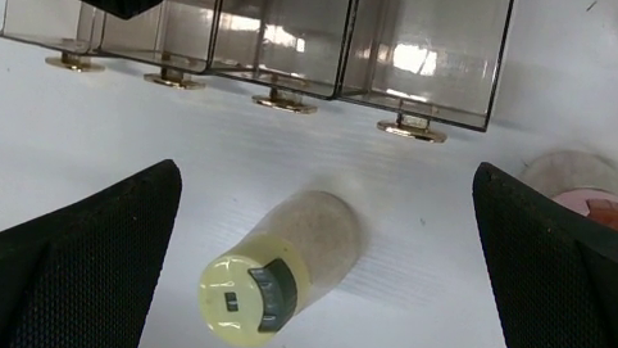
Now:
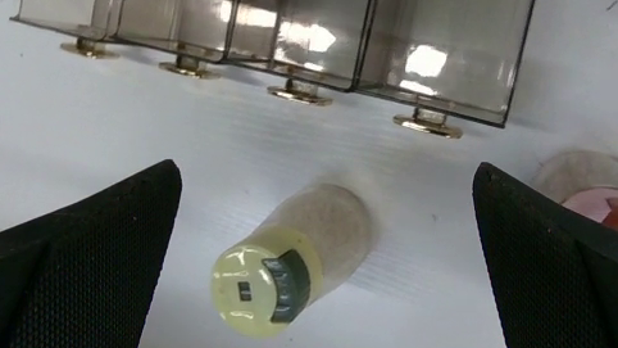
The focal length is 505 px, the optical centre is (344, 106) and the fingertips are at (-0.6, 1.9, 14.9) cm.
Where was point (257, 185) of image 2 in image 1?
[245, 193]
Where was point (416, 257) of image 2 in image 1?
[405, 262]
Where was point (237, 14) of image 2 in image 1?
[220, 24]
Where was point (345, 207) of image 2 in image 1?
[333, 213]
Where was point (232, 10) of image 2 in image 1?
[214, 21]
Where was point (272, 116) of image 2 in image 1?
[258, 124]
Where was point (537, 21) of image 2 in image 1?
[517, 23]
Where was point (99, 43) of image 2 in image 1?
[84, 56]
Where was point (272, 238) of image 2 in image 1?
[258, 247]
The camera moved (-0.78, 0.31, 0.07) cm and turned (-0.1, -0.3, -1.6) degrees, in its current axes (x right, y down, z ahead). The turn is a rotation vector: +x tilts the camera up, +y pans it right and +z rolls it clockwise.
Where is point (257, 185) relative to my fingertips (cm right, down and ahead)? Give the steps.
Match in image 1: (245, 193)
Lens distortion: small, but the parallax is too slight for a reliable depth
Depth by eye ~ 35.5 cm
Right of the camera = (x - centre x) * depth / focal length = (257 - 344) * 35.5 / 505 = -6.1 cm
Down from the camera = (y - centre y) * depth / focal length = (185 - 106) * 35.5 / 505 = 5.6 cm
Offset = (right, down, depth) - fingertips = (-6.1, 5.6, 35.5) - (-0.6, 1.9, 14.9) = (-5.5, 3.7, 20.6) cm
If I closed now, would that point be between the fingertips? no
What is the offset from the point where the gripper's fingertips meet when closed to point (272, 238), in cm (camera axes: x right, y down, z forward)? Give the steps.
Match in image 1: (258, 247)
Lens distortion: small
Corrected for the turn = (258, 247) rotated by (0.1, 0.3, 1.6) degrees = (257, 244)
Parallax in x = 257 - 272 = -15 px
Pixels from centre = 257 - 344 = -87 px
Depth = (focal length * move right - pixels from centre * move ahead) / parallax = (505 * (-0.78) - (-87) * 0.07) / (-15) = (-393.9 - (-6.09)) / (-15) = -387.81 / (-15) = 25.9 cm
Right of the camera = (x - centre x) * depth / focal length = (272 - 344) * 25.9 / 505 = -3.7 cm
Down from the camera = (y - centre y) * depth / focal length = (238 - 106) * 25.9 / 505 = 6.8 cm
Offset = (right, down, depth) - fingertips = (-3.7, 6.8, 25.9) - (-0.6, 1.9, 14.9) = (-3.1, 4.9, 11.0) cm
If I closed now, would that point be between the fingertips? no
